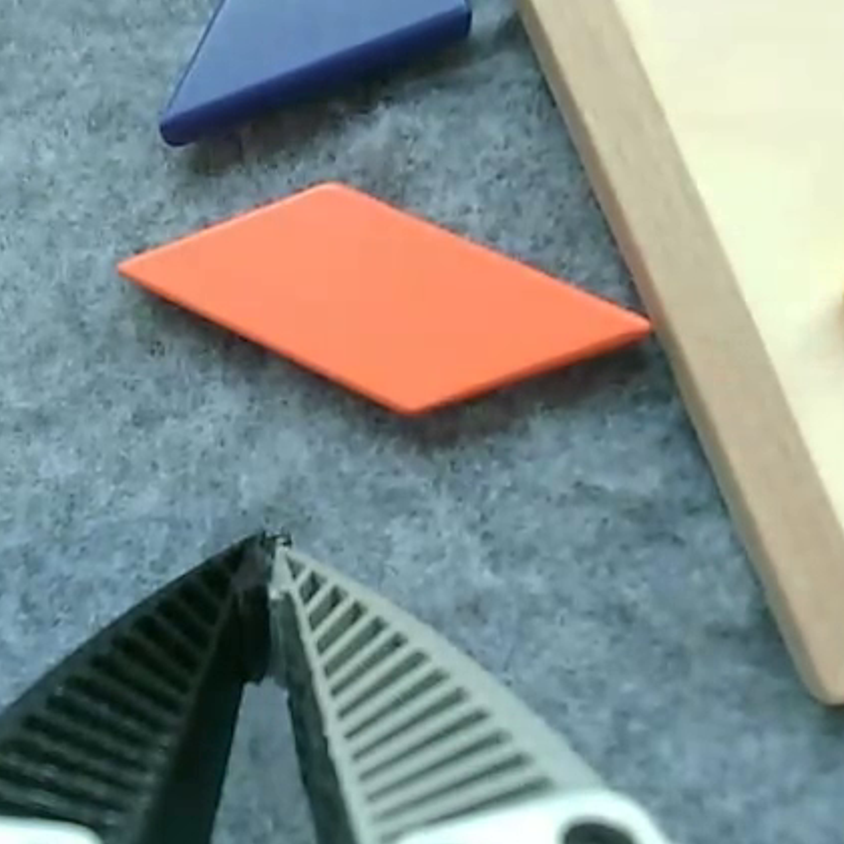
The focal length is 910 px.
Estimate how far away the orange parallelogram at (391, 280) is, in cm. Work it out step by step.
Real size ≈ 2.5 cm
Edges: (346, 385), (419, 219)
Apparent size = √((419 − 346)² + (385 − 219)²) = 181 px
Distance = focal length × real size / apparent size = 910 × 2.5 / 181 = 12.6 cm
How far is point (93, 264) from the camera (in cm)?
14.0
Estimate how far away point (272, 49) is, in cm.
12.9
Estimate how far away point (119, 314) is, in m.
0.14
